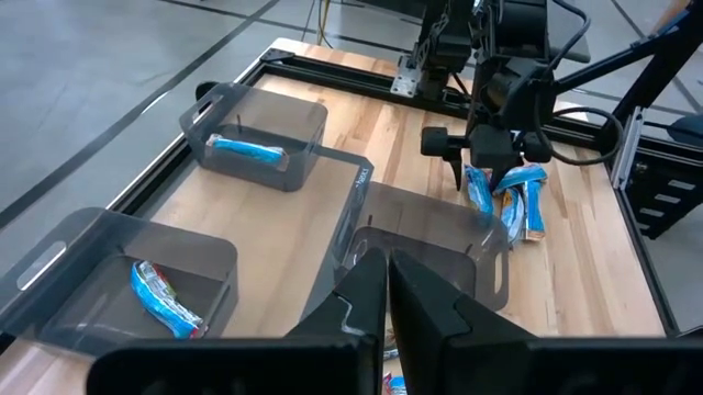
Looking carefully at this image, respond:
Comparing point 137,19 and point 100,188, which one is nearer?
point 100,188

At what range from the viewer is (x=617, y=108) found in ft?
2.183

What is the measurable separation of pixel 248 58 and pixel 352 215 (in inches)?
94.55

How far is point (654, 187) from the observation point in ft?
2.372

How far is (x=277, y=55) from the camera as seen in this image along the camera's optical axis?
2.628 feet

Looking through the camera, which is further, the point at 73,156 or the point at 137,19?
the point at 137,19

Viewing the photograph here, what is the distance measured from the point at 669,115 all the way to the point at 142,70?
146.09 inches

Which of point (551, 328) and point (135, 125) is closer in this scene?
point (551, 328)

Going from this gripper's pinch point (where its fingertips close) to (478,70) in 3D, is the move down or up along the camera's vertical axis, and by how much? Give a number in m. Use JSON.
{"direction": "up", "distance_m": 0.192}

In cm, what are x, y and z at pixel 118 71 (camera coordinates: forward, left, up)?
(228.8, 153.7, 83.9)

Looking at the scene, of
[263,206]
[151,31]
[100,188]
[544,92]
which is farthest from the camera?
[151,31]

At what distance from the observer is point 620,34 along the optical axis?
3.239m

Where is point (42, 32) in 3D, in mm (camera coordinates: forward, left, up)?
(2514, 2226, 1202)

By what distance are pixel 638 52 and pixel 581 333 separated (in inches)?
18.73

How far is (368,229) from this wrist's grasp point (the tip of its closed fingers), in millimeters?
403

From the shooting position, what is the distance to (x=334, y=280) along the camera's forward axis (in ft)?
1.475

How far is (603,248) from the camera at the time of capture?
0.537 metres

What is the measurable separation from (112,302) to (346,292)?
0.436 m

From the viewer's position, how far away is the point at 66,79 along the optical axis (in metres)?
2.179

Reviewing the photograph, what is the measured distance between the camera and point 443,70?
2.310 feet

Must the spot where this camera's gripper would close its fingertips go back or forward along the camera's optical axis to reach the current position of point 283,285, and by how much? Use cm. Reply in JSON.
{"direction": "forward", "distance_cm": 33.1}

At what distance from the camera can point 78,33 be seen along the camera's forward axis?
2.554 m

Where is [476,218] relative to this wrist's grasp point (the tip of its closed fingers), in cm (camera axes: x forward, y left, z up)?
(34.9, -14.7, -0.4)

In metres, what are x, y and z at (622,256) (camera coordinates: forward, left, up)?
(0.531, -0.404, -0.084)

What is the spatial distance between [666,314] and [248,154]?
0.628m

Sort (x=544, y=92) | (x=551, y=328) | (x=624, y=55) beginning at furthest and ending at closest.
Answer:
(x=624, y=55) > (x=551, y=328) > (x=544, y=92)

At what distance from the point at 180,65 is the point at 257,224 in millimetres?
2385
